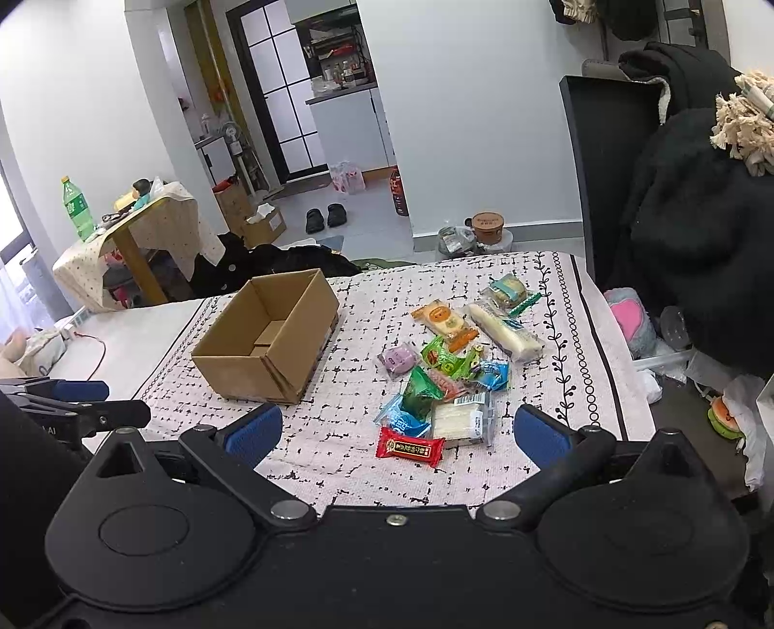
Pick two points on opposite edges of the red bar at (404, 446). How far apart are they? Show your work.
True span ~ 7.0 cm
Edges: (378, 441), (441, 454)
Apparent span = sqrt((441 - 378)**2 + (454 - 441)**2) = 64 px
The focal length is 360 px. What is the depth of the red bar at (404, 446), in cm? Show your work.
Distance = focal length * true span / apparent span = 360 * 7.0 / 64 = 39.4 cm
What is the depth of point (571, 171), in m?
1.317
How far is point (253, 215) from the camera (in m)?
2.178
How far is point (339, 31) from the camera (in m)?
2.264
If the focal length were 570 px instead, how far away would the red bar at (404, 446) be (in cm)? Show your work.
Distance = focal length * true span / apparent span = 570 * 7.0 / 64 = 62.3 cm
